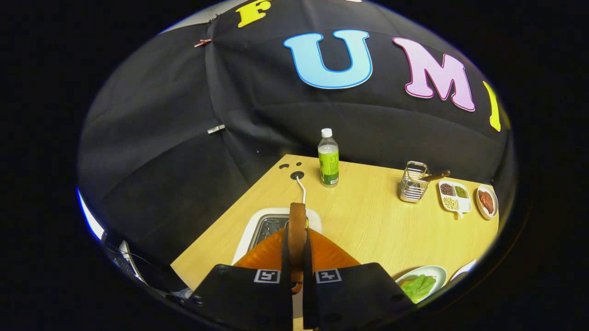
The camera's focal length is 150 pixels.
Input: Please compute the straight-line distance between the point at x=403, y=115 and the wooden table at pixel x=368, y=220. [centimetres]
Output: 40.6
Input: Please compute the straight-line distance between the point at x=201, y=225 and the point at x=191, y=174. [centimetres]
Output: 34.6
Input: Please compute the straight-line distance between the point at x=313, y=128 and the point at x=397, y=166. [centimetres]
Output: 38.9
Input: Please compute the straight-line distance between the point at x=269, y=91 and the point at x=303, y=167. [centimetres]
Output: 40.1
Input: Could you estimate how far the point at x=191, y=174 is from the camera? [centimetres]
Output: 64.7
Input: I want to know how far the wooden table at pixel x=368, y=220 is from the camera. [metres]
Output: 0.345
